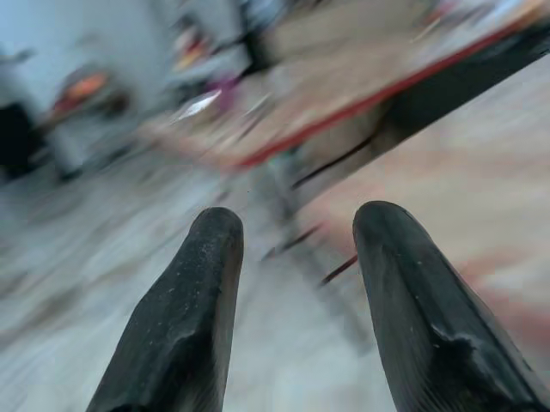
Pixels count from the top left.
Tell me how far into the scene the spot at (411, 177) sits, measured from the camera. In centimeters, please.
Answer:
31.2
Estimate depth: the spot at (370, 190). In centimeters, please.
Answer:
31.1
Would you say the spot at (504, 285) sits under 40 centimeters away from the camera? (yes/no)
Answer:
yes
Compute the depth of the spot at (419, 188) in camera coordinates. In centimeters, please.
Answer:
29.1
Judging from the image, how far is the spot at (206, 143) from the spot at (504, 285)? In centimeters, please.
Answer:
52.0
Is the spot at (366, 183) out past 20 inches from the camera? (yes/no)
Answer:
no
